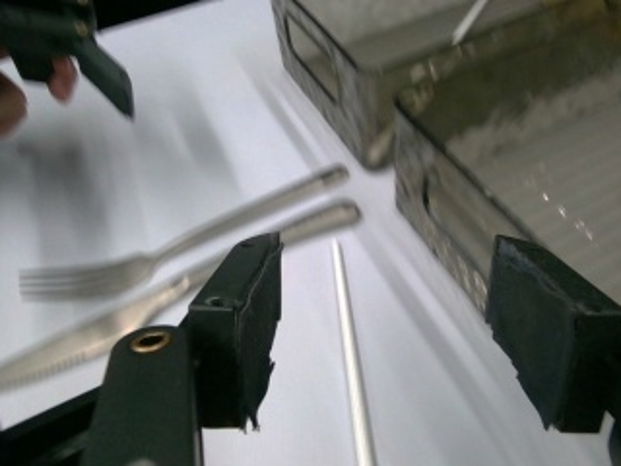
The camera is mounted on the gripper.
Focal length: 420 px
Input: Distance from camera: which is greater, the white chopstick @ (350,358) or the fork @ (115,270)?
Output: The fork
Input: Distance from camera: which is greater, point (377,202) or point (396,45)?
Output: Point (396,45)
Input: Distance from camera: which is greater, point (618,166) or point (63,226)?
Output: Point (63,226)
Input: Distance from camera: which is greater, point (515,307) or point (513,224)?
Output: Point (513,224)
